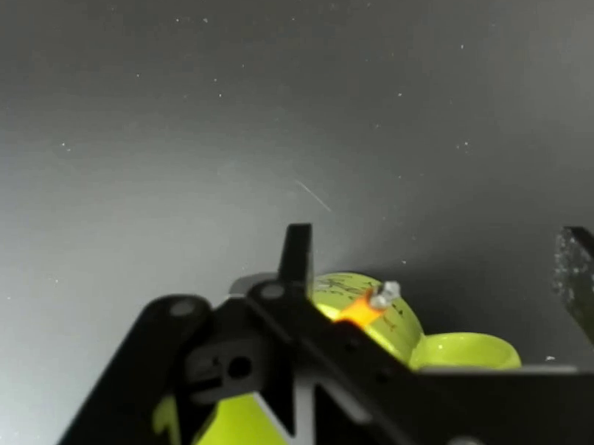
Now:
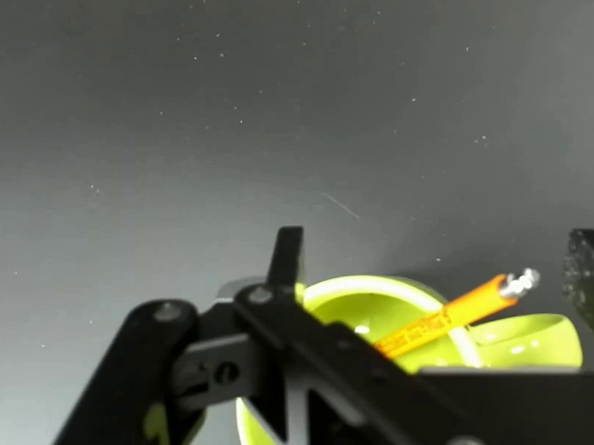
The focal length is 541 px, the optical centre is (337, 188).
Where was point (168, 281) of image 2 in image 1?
[136, 253]
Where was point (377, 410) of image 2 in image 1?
on the gripper
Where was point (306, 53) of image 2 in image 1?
[293, 29]
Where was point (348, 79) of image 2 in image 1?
[336, 63]
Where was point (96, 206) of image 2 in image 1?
[66, 168]
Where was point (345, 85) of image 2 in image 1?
[331, 68]
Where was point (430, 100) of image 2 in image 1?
[418, 95]
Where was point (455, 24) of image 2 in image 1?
[454, 15]
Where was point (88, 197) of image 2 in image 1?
[59, 158]
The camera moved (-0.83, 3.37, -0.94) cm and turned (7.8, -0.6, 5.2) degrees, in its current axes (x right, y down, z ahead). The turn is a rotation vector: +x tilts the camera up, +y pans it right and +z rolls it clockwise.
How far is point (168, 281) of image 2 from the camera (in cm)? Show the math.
Match in image 1: (136, 253)
Lens distortion: small
Without the rotation = (136, 253) rotated by (-7.8, 0.6, -5.2) degrees = (147, 347)
Parallax in y = 347 − 281 = 66 px
Pixels from centre = 347 − 188 = 159 px
Depth = (focal length × move down − pixels from centre × move ahead) / parallax = (541 × 3.37 − 159 × (-0.94)) / 66 = (1823.17 − (-149.46)) / 66 = 1972.63 / 66 = 29.9 cm
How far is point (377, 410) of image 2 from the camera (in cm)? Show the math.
Match in image 1: it moves with the camera, so can't triangulate
Estimated depth ≈ 7.8 cm
